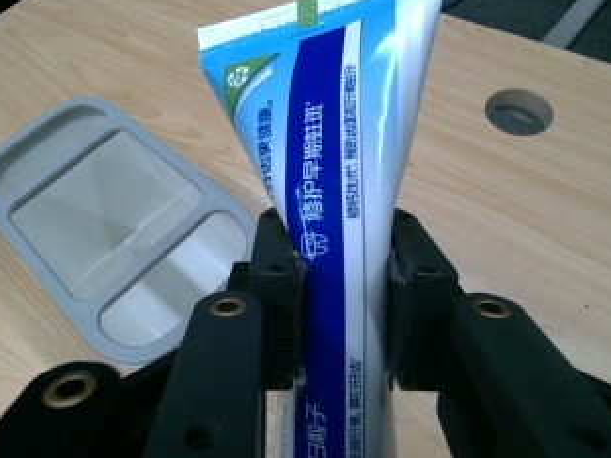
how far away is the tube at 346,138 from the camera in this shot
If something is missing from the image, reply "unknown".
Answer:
8.3 centimetres
